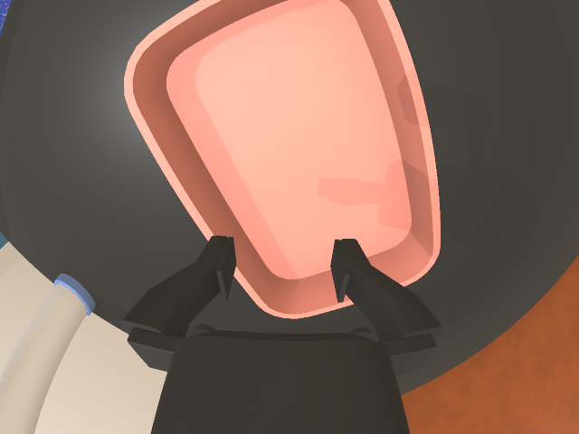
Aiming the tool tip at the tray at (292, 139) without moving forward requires 0.6 cm right and 3.2 cm up.
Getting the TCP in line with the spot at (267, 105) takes 1.3 cm left and 5.9 cm up.
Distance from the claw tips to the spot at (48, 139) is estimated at 29.4 cm.
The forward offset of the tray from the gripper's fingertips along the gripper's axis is 9.3 cm.
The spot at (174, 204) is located 14.5 cm from the end effector's fingertips.
